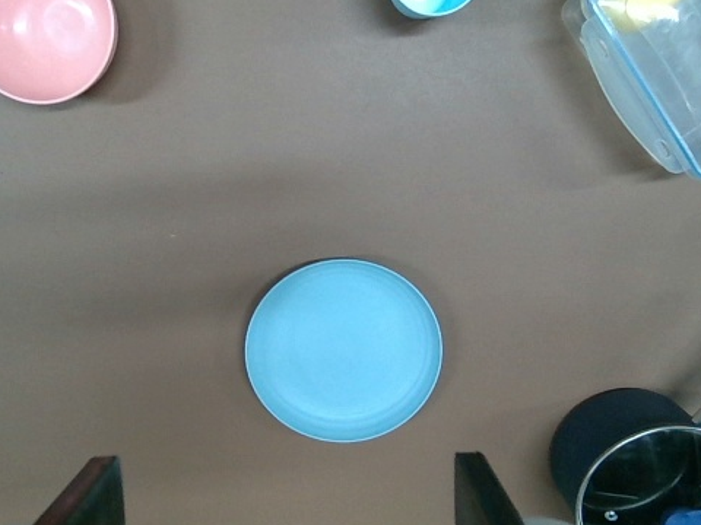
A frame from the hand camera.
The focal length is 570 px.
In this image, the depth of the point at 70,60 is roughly 20 inches.
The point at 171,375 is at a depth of 23 inches.
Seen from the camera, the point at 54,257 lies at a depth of 22 inches.
